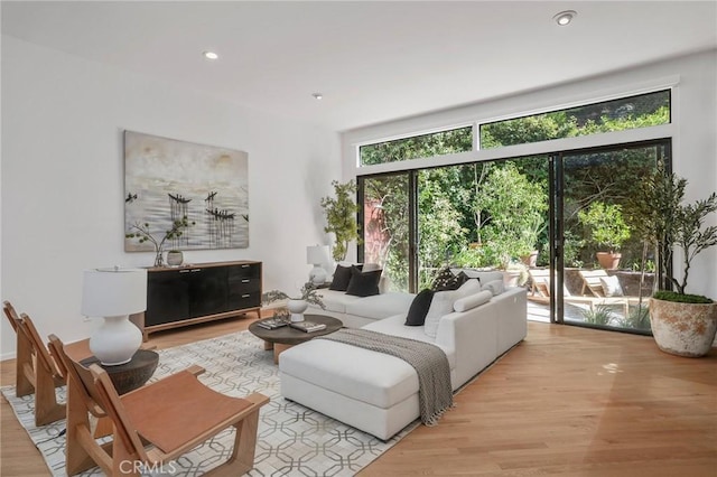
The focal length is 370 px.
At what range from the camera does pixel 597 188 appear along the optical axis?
4820 millimetres

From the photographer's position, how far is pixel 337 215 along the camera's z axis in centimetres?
676

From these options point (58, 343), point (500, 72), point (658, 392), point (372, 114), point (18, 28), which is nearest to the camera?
point (58, 343)

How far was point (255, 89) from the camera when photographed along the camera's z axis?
5105mm

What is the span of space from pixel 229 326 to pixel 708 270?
5.82 m

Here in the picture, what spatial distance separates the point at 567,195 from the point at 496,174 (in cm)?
108

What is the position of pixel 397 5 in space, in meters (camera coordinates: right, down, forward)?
(0.33, -1.99, 3.19)

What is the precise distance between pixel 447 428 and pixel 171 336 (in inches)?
143

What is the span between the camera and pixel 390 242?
273 inches

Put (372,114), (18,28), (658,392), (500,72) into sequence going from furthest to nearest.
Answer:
1. (372,114)
2. (500,72)
3. (18,28)
4. (658,392)

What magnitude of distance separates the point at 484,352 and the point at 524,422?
871 mm

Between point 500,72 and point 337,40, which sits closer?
point 337,40

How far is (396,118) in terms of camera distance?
641 cm

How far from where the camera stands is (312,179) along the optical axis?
6930 millimetres

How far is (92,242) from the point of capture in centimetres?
432

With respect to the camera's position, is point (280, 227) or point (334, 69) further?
point (280, 227)

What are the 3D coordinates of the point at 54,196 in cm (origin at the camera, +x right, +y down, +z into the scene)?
(-328, -45, 403)

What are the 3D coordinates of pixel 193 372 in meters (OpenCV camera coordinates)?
(-1.04, 0.84, 2.35)

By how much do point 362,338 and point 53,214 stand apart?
363cm

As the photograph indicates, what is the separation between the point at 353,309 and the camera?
462 cm

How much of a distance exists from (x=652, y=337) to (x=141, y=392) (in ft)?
17.5

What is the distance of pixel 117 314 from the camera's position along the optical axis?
7.37 feet

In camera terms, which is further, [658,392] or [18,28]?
[18,28]
